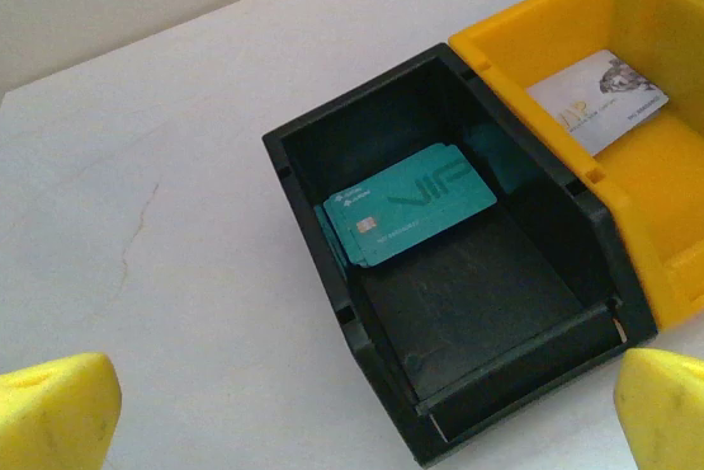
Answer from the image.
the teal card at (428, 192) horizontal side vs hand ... Right.
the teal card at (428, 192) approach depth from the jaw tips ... 8 inches.
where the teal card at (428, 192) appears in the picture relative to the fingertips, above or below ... Above.
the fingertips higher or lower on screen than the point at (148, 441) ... Higher.
